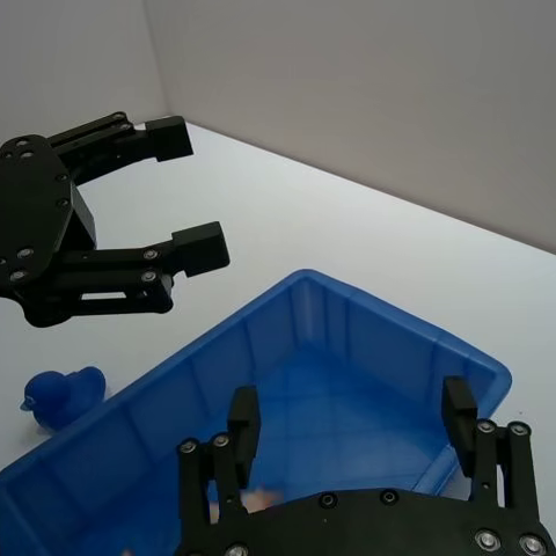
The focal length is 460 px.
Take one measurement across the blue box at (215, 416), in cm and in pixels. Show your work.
True size ~ 27.4 cm
Edge pixels: (11, 464), (485, 355)
Size in pixels = sqrt((485 - 11)**2 + (464 - 355)**2) = 486 px
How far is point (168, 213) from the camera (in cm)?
58.1
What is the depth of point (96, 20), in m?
0.693
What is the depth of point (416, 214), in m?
0.562
